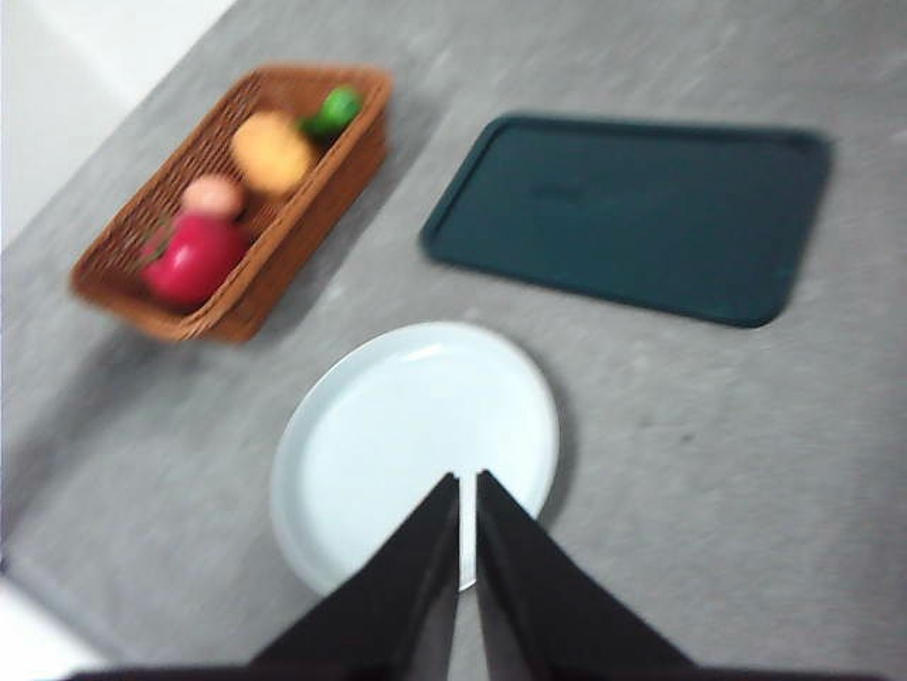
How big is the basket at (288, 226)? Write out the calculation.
Physical size ≈ 28.6 cm
Opposite edges: (142, 330), (340, 65)
Size in the image = sqrt((340 - 142)^2 + (330 - 65)^2) = 331 px
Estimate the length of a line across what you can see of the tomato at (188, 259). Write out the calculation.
Physical size ≈ 8.0 cm
Opposite edges: (154, 294), (226, 221)
Size in the image = sqrt((226 - 154)^2 + (294 - 221)^2) = 103 px
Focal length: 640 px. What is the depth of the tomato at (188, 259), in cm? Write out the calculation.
Distance = focal length * physical size / size in the image = 640 * 8.0 / 103 = 49.7 cm
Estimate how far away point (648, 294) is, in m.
0.408
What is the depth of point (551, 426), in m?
0.370
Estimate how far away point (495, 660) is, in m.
0.100
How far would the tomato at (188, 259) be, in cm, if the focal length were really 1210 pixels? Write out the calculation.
Distance = focal length * physical size / size in the image = 1210 * 8.0 / 103 = 94.0 cm
